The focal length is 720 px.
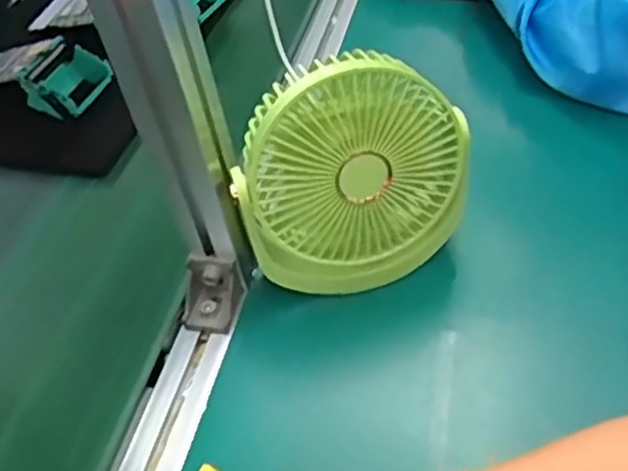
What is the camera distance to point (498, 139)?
0.702m

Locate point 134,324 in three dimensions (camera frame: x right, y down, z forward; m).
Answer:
(-0.171, 0.085, 0.713)

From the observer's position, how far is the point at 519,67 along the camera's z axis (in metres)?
0.684

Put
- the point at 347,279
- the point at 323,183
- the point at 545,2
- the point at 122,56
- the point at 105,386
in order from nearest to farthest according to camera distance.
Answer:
the point at 122,56, the point at 323,183, the point at 347,279, the point at 545,2, the point at 105,386

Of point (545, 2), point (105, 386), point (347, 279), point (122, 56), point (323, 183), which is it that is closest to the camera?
point (122, 56)

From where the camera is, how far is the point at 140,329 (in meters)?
0.714

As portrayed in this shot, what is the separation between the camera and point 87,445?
0.711 metres

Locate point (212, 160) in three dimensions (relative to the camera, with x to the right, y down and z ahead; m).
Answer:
(-0.064, -0.048, 0.475)

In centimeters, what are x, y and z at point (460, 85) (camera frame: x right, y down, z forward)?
(15.0, -15.5, 73.4)

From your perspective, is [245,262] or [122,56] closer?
[122,56]

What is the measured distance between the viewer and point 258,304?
570 mm

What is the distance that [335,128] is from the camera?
0.461 m

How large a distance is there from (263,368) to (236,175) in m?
0.176

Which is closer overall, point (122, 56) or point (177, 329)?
point (122, 56)

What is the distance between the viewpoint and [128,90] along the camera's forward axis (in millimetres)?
438

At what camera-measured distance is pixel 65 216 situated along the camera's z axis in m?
0.690

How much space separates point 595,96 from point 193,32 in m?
0.398

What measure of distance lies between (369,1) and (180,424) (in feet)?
1.744

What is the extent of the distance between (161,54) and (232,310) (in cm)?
20.5

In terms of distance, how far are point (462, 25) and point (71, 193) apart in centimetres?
42.0

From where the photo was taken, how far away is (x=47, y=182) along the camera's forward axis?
70.0cm

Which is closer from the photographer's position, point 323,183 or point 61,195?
point 323,183
